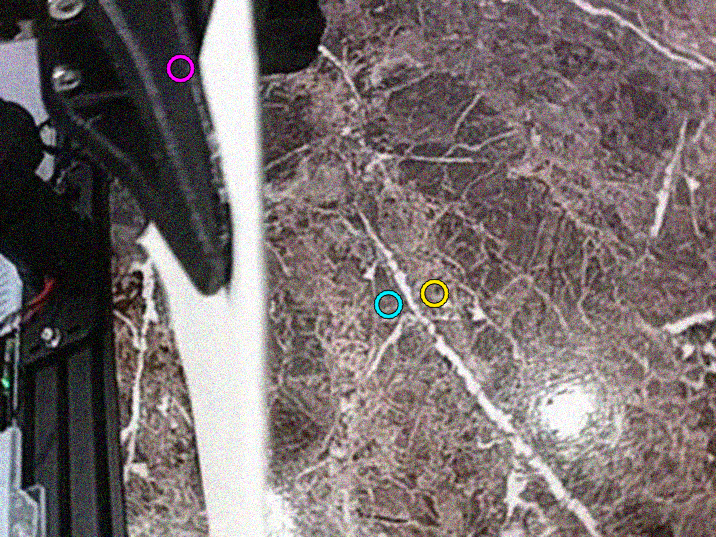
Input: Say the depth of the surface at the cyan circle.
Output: 394 millimetres
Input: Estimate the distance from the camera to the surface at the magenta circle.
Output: 110 millimetres
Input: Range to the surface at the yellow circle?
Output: 385 millimetres
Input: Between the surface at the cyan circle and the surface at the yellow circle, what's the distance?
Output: 26 millimetres
